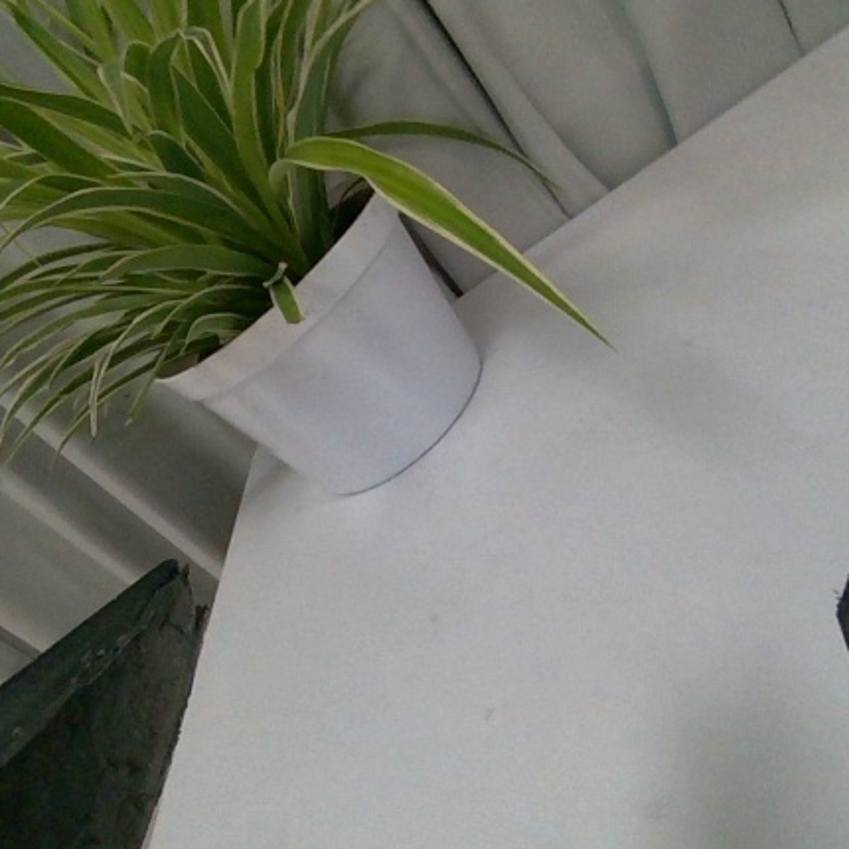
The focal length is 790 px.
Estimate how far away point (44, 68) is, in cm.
43.6
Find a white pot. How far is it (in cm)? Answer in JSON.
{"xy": [350, 391], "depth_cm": 43.1}
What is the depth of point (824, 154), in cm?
42.4
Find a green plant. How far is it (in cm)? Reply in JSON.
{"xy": [180, 149], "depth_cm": 33.5}
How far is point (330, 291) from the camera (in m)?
0.394
